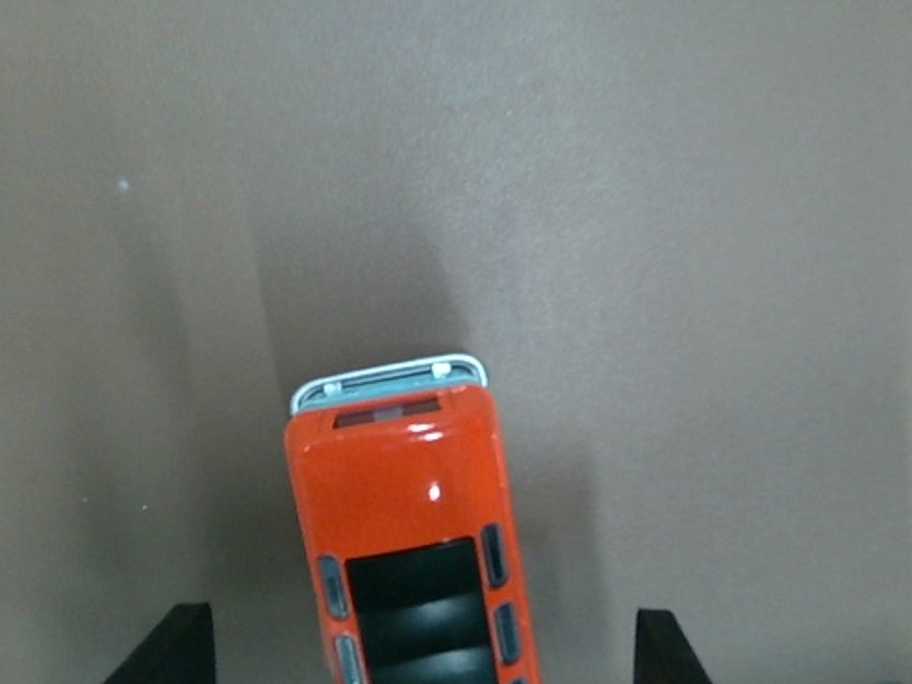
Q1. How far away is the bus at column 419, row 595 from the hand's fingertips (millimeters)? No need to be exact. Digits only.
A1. 20

